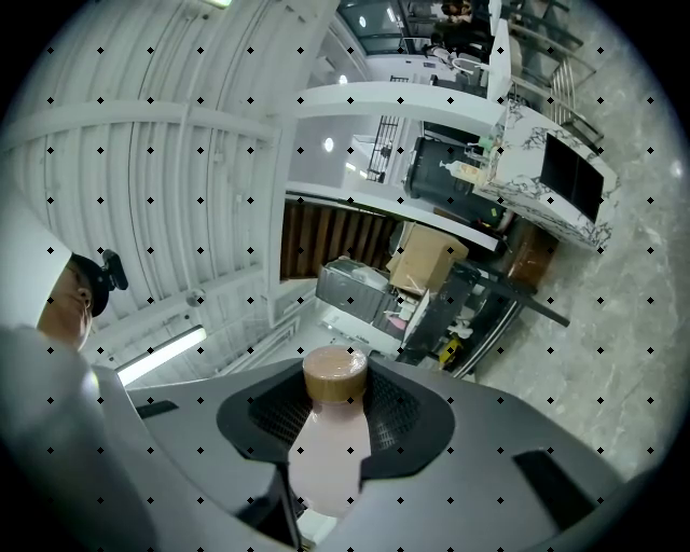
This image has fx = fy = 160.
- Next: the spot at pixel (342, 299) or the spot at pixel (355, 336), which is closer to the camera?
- The spot at pixel (342, 299).
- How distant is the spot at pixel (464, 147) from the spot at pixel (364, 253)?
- Approximately 2.47 m.
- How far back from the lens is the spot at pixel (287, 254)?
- Approximately 2.43 m.
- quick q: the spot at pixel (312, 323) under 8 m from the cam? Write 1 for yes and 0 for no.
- 1
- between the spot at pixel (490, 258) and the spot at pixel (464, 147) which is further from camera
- The spot at pixel (490, 258).
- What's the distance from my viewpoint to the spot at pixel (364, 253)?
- Approximately 3.30 m.
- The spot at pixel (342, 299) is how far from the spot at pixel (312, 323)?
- Approximately 2.03 m.
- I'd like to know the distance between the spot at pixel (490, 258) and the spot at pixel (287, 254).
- Approximately 2.54 m.
